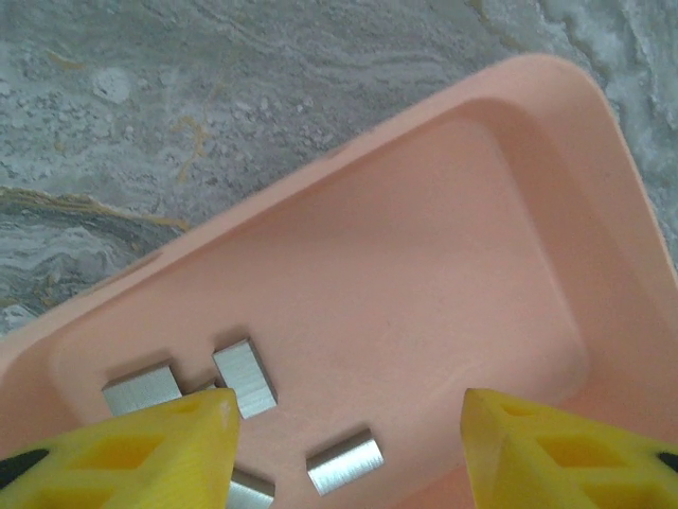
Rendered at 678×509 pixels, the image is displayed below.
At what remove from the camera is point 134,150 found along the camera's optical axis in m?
0.126

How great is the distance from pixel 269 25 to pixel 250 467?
147mm

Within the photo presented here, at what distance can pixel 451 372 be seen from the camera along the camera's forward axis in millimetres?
152

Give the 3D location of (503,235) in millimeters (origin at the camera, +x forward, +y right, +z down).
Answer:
(147, 56, -7)

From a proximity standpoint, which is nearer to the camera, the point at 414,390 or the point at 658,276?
the point at 658,276

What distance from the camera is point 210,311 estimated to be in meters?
0.136

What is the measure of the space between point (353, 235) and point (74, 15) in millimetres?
104

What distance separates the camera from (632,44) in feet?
0.471

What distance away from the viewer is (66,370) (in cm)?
13.3

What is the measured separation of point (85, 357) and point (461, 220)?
13.3cm

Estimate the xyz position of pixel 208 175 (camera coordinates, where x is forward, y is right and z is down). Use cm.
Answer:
(13.0, -4.3, -2.5)

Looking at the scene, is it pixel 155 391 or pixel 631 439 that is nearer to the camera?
pixel 631 439

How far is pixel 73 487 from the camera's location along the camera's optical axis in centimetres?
5.8

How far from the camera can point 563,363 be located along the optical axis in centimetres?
15.8

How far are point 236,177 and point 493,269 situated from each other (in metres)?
0.094

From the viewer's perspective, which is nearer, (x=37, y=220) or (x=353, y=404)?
(x=37, y=220)

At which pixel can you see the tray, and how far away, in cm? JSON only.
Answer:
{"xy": [620, 159], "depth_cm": 10.3}

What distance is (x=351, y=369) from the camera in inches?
5.76
